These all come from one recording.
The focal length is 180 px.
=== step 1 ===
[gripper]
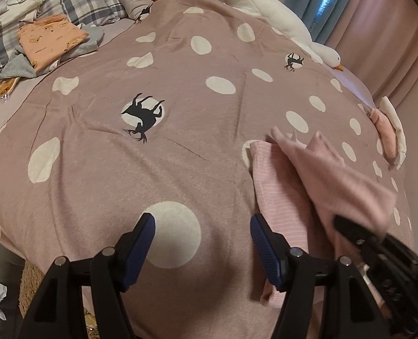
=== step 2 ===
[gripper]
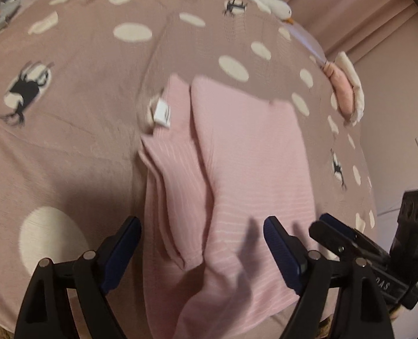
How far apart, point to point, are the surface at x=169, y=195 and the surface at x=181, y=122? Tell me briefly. Straight line: 69 millimetres.
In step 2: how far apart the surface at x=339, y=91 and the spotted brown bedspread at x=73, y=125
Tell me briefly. roughly 795 millimetres
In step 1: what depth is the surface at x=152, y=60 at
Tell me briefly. Roughly 347 millimetres from the viewpoint.
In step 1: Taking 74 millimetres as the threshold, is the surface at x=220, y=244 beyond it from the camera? Yes
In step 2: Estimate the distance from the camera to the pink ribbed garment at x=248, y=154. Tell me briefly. The pink ribbed garment at x=248, y=154 sits about 168 millimetres away.
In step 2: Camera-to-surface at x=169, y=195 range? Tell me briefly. That's 119 millimetres.
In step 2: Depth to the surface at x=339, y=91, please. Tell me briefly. Close to 519 millimetres.
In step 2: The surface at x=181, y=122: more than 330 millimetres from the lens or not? No
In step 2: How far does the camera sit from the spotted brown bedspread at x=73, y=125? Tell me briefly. That's 126 millimetres.
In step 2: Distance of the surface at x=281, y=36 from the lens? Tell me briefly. I'd say 427 millimetres.
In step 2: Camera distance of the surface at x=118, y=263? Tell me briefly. Looks like 73 millimetres.
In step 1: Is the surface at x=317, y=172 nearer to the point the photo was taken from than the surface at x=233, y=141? Yes
